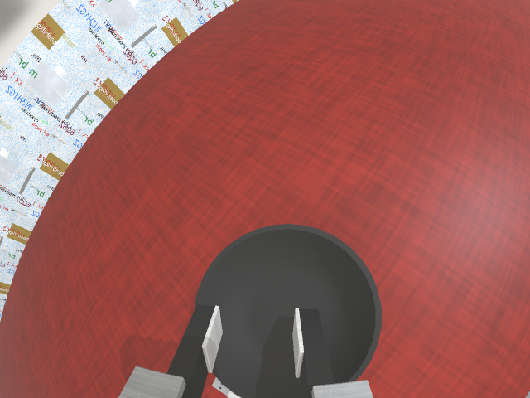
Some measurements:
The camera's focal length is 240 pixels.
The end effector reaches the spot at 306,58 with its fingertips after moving 0.042 m right, 0.181 m up and 0.153 m forward.
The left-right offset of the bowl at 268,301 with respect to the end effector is 0.006 m right.
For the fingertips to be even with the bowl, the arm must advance 0.020 m.
